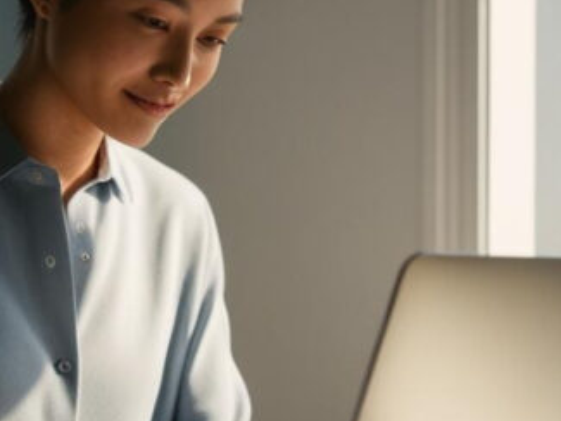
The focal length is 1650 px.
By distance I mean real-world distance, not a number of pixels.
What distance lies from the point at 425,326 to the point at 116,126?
1.86 feet

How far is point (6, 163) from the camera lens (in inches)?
55.3

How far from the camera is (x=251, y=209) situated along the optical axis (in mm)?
2710

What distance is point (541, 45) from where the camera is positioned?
2350 millimetres

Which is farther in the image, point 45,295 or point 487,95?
point 487,95

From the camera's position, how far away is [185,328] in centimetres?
155

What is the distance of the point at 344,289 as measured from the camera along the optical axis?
2.53 meters

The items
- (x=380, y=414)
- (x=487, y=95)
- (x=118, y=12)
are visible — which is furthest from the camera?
(x=487, y=95)

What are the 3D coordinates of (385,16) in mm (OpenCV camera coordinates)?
(153, -284, 2458)

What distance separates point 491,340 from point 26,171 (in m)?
0.64

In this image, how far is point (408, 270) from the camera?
32.3 inches

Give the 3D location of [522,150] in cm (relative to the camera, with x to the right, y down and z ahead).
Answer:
(33, -8, 233)

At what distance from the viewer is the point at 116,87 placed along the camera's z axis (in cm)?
134

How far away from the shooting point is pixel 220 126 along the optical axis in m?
2.78

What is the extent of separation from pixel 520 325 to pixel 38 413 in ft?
2.00

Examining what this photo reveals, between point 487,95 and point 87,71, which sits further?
point 487,95

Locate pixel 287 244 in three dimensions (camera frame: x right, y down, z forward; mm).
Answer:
(10, 54, 2633)

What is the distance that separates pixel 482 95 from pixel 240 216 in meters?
0.58

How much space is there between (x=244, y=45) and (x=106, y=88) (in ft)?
4.58

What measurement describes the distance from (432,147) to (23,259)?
1060 mm

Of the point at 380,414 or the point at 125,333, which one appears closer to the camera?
the point at 380,414

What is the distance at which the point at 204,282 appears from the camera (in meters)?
1.57

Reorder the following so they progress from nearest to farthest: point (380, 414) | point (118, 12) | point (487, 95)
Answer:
1. point (380, 414)
2. point (118, 12)
3. point (487, 95)
